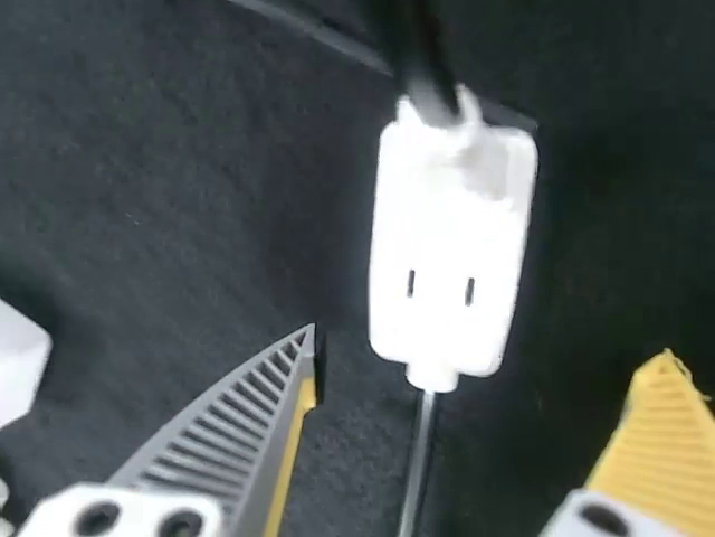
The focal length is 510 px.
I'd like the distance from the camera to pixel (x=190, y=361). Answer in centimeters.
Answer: 14.0 cm from the camera.
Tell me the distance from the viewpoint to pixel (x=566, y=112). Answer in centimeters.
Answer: Its depth is about 11.4 cm.
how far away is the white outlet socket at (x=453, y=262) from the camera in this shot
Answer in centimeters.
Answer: It's about 10.7 cm away.
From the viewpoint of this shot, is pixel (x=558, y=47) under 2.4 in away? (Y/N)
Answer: N
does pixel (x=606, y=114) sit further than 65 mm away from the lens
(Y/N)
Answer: Y
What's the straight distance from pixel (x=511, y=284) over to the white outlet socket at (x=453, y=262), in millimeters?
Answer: My estimate is 13 mm.
